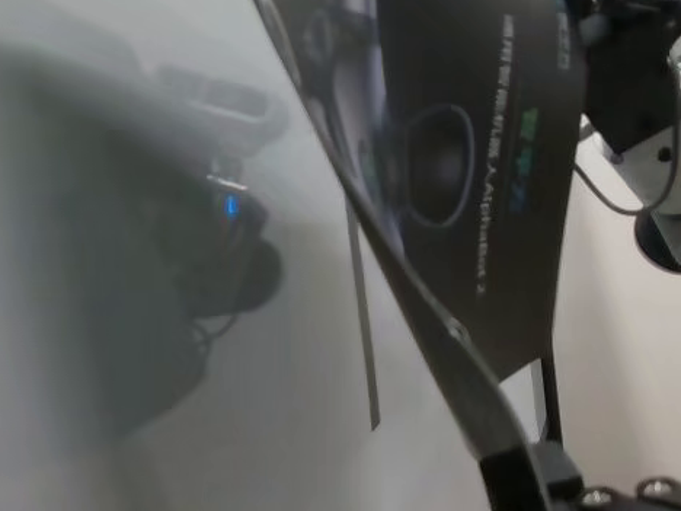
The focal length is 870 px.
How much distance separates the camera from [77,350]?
0.669 ft

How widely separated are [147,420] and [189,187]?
0.08 metres

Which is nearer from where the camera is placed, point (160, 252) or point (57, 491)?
point (57, 491)

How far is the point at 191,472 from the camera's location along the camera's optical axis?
250mm

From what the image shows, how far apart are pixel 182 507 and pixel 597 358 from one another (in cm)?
144.8

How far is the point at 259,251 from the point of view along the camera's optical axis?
0.32 metres

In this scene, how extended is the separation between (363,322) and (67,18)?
24.8 centimetres

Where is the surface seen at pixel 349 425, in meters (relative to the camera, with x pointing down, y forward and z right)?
(0.078, 0.399, 0.004)

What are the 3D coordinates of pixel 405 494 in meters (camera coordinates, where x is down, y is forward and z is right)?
(0.132, 0.477, 0.036)

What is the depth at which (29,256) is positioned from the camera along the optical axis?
19.1 cm

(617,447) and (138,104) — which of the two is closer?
(138,104)

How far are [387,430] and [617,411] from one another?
1.23 m

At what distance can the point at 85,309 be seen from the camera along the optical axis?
8.21 inches

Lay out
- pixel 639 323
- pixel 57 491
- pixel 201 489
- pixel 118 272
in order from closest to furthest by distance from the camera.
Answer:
pixel 57 491 → pixel 118 272 → pixel 201 489 → pixel 639 323

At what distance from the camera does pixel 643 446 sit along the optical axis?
1.56 m

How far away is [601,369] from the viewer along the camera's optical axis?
1.59 meters

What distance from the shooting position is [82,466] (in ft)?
0.65

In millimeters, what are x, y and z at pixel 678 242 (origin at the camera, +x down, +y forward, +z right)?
(-9, 654, 248)

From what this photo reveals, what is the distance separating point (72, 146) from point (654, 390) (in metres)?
1.50

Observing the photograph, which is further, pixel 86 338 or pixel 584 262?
pixel 584 262

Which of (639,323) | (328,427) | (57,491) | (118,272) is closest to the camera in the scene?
(57,491)

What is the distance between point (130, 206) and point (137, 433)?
0.06m

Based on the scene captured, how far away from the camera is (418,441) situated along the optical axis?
0.52 m
